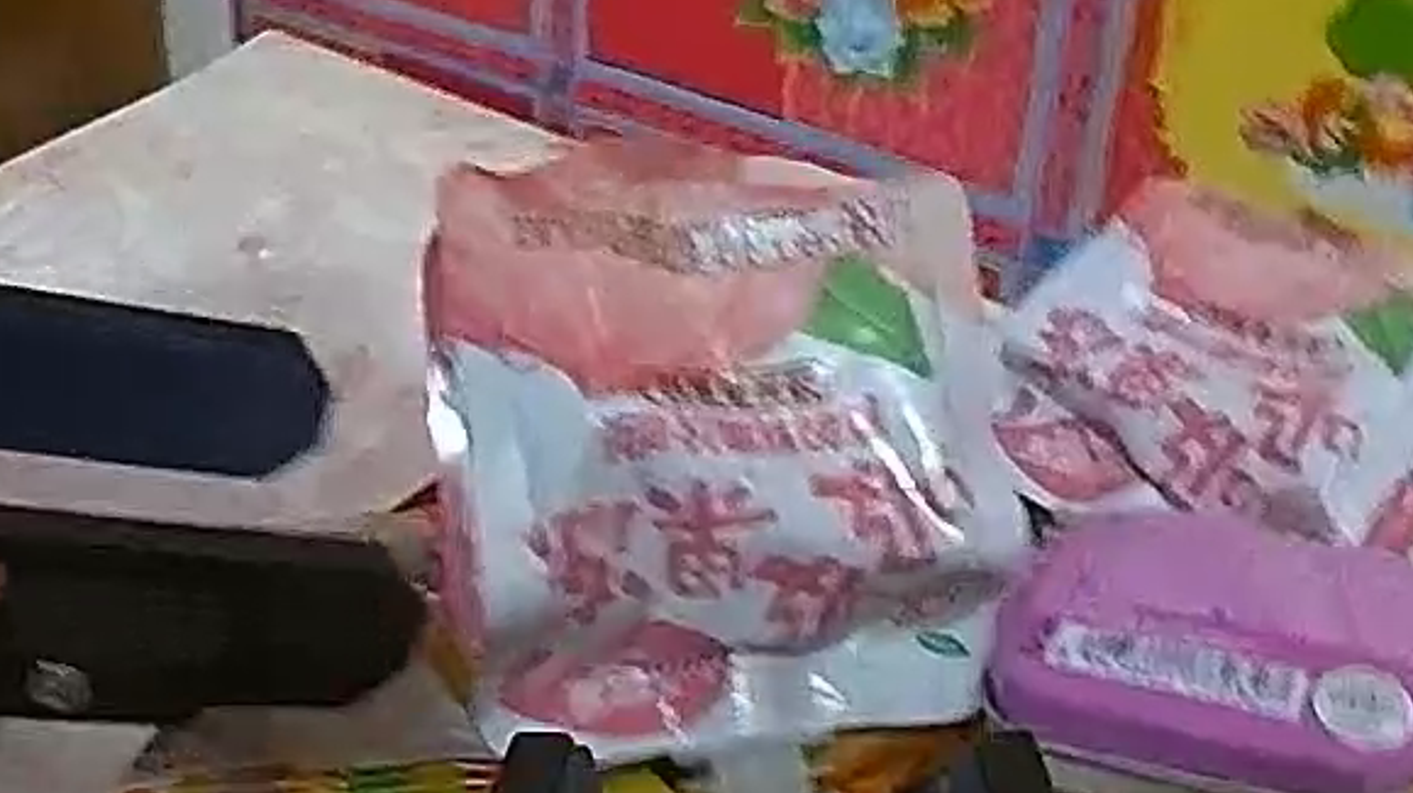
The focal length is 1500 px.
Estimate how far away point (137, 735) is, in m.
0.207
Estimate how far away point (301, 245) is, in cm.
33.2
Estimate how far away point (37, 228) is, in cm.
33.0
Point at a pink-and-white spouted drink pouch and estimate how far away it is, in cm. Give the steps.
Position in the image: (730, 506)
Edge pixels: (441, 464), (991, 423)
Span in the image = sqrt((991 - 441)^2 + (464 - 423)^2) = 552 px
Actual span ≈ 6.7 cm
Depth = focal length * actual span / span in the image = 1500 * 6.7 / 552 = 18.2 cm
